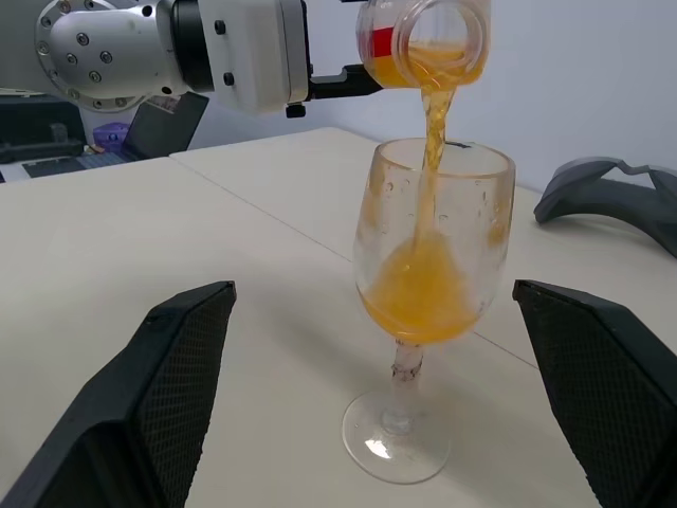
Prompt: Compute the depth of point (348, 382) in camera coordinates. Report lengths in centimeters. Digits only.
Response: 28.8

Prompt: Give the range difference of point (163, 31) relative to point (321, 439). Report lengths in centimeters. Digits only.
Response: -3.4

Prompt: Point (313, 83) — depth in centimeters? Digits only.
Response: 21.7

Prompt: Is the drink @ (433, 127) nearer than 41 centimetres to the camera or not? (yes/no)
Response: yes

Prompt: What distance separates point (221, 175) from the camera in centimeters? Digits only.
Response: 64.1

